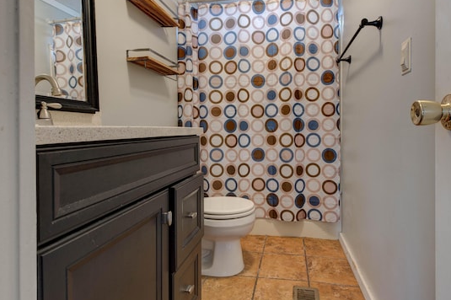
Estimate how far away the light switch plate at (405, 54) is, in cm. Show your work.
Endpoints: (405, 39), (405, 74)
Physical span ≈ 12.5 cm
Span in the image = 74 − 39 = 35 px
Focal length ≈ 260 px
Distance = focal length × physical span / span in the image = 260 × 12.5 / 35 = 92.9 cm
